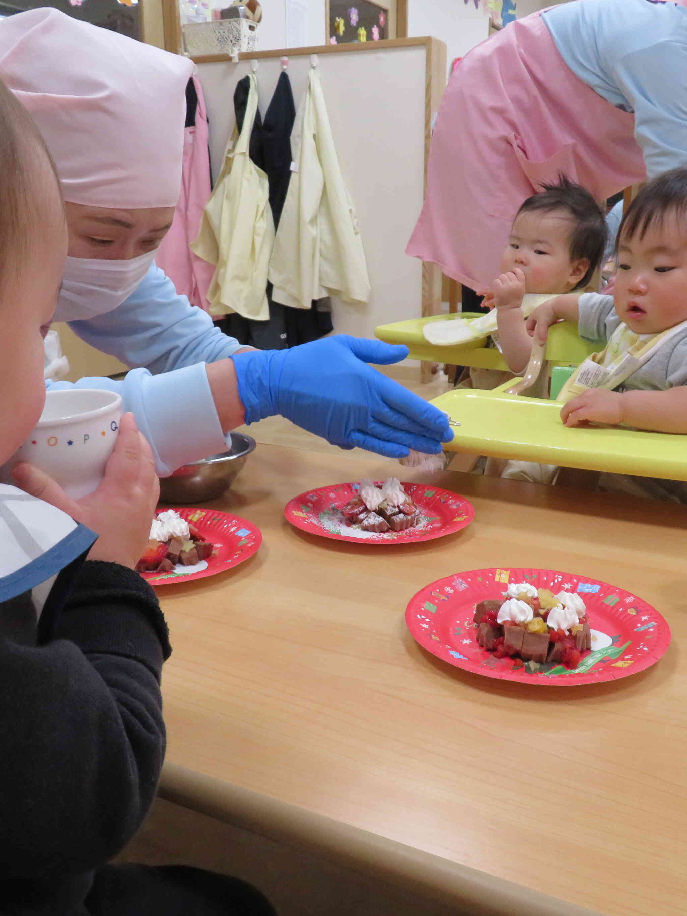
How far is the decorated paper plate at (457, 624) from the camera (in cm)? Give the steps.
Endpoints: (405, 611), (669, 641)
Real size ≈ 23.8 cm
Size in the image = √((669 − 405)² + (641 − 611)²) = 266 px
Focal length ≈ 820 px
Distance = focal length × real size ÷ size in the image = 820 × 23.8 ÷ 266 = 73.4 cm
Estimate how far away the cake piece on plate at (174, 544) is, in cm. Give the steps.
Endpoints: (143, 552), (212, 552)
Real size ≈ 7.2 cm
Size in the image = 212 − 143 = 69 px
Distance = focal length × real size ÷ size in the image = 820 × 7.2 ÷ 69 = 85.6 cm
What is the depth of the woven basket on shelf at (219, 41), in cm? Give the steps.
Endpoints: (182, 40), (256, 35)
Real size ≈ 34.3 cm
Size in the image = √((256 − 182)² + (40 − 35)²) = 74 px
Distance = focal length × real size ÷ size in the image = 820 × 34.3 ÷ 74 = 380.1 cm
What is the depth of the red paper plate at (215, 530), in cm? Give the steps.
Endpoints: (141, 574), (256, 553)
Real size ≈ 13.2 cm
Size in the image = √((256 − 141)² + (574 − 553)²) = 117 px
Distance = focal length × real size ÷ size in the image = 820 × 13.2 ÷ 117 = 92.5 cm
